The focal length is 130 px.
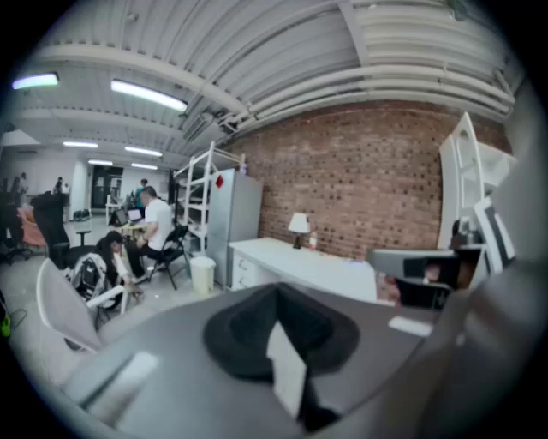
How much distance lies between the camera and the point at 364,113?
1.02 meters

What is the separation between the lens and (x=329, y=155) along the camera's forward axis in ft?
4.25

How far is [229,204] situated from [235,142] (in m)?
1.75

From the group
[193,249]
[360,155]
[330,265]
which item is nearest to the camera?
[330,265]

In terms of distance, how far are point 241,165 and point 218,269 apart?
1661 mm

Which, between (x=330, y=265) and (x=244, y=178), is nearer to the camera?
(x=330, y=265)

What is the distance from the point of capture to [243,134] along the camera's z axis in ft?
7.26

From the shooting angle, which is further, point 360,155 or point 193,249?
point 193,249

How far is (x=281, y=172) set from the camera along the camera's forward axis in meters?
1.68

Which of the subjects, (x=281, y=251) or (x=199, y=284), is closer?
(x=281, y=251)

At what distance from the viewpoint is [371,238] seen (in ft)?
3.48

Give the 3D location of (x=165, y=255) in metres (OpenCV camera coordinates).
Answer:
(-1.343, 0.439, 1.283)

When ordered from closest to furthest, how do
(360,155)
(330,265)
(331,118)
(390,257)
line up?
(390,257), (330,265), (360,155), (331,118)

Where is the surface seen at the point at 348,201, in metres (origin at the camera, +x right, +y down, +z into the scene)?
(0.740, -0.187, 1.196)

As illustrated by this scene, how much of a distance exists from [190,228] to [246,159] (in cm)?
155.6

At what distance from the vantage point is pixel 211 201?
64.35 inches

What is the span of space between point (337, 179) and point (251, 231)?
49.03 inches

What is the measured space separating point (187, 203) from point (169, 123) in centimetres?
208.7

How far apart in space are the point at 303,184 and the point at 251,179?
2.152ft

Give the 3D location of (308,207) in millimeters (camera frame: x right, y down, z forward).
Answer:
(390, -143, 1451)

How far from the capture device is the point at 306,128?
1.44 meters

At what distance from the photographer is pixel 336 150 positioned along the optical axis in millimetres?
1246

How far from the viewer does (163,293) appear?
1.11 m
